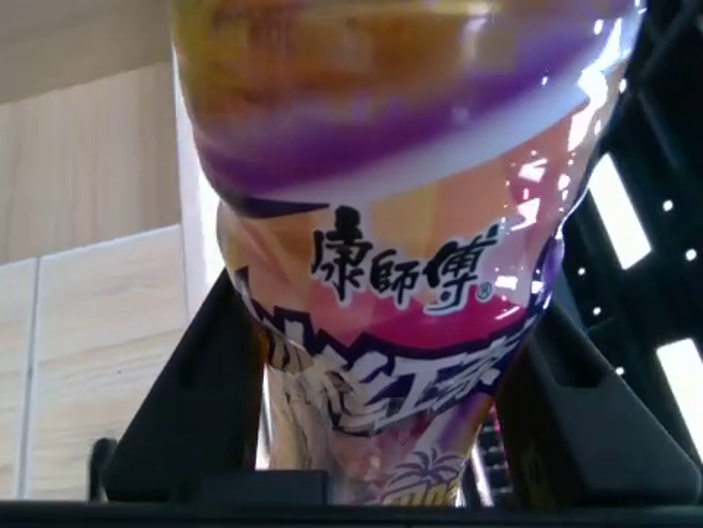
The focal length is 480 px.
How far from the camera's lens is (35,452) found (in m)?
0.33

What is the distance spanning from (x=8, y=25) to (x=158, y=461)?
129.3cm

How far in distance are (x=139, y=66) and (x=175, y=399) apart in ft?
4.28

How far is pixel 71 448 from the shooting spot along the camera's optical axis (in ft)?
1.08

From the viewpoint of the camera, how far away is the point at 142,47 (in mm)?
1126

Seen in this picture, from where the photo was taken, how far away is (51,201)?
1.08m

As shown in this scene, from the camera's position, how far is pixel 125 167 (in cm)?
108.0

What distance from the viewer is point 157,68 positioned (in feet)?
3.87

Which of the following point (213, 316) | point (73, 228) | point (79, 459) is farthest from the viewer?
point (73, 228)

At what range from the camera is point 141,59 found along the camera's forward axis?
115.2 cm

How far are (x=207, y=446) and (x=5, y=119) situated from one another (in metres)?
1.49

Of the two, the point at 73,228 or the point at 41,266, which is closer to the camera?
the point at 41,266

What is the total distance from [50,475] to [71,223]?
2.845 ft

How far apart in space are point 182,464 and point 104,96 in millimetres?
1338

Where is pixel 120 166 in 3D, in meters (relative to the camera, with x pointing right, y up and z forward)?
(-0.529, 0.224, 1.083)

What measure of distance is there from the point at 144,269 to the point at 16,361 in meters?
0.12

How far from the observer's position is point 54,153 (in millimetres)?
1134

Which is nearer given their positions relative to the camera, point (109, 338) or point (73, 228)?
point (109, 338)

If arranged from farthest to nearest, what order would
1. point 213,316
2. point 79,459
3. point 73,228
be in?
point 73,228, point 79,459, point 213,316

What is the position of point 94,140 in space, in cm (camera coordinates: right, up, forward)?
(-61.6, 29.7, 112.9)

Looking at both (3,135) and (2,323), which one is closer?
(2,323)

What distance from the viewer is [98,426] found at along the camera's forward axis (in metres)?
0.33

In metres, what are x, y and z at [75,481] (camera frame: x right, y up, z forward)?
(-0.188, -0.148, 0.320)
